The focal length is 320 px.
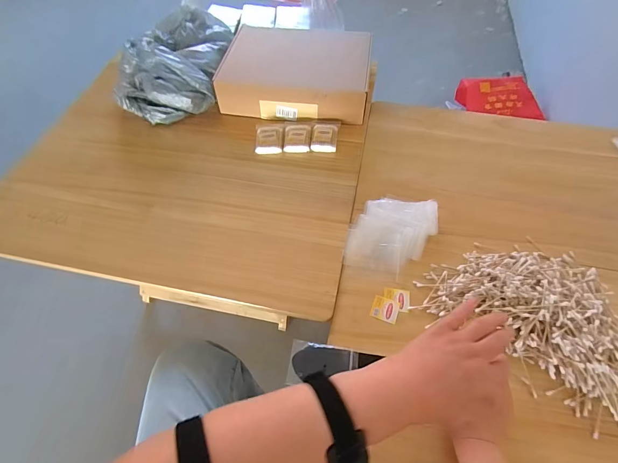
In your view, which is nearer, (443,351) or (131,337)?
(443,351)

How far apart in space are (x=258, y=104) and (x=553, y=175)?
67.9cm

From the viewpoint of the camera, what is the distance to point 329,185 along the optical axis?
0.682 m

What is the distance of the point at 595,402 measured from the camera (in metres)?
0.446

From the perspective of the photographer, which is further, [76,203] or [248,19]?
[248,19]

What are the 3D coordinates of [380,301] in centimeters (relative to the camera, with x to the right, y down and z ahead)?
(12.1, 11.7, 54.5)

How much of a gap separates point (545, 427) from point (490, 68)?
1729mm

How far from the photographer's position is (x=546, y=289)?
1.655 ft

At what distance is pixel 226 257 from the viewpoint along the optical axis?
2.019 ft

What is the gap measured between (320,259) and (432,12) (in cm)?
200.0

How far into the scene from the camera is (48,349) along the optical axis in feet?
3.167

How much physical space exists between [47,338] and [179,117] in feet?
2.621

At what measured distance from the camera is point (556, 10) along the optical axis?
1509 millimetres

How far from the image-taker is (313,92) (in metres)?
0.724

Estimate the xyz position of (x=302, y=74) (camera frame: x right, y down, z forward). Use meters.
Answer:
(-0.016, -0.379, 0.783)

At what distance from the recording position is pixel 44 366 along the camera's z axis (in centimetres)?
95.6

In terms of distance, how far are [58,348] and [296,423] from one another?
3.396 ft

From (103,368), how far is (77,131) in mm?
655

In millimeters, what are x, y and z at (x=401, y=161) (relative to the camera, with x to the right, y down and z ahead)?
(217, -164, 758)

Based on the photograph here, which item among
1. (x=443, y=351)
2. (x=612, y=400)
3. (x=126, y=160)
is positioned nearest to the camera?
(x=443, y=351)

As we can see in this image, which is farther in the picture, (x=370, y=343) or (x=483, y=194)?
(x=483, y=194)

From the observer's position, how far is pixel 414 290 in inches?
21.62

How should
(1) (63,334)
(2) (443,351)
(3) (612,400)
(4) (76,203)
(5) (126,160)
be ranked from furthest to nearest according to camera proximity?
(1) (63,334), (5) (126,160), (4) (76,203), (3) (612,400), (2) (443,351)
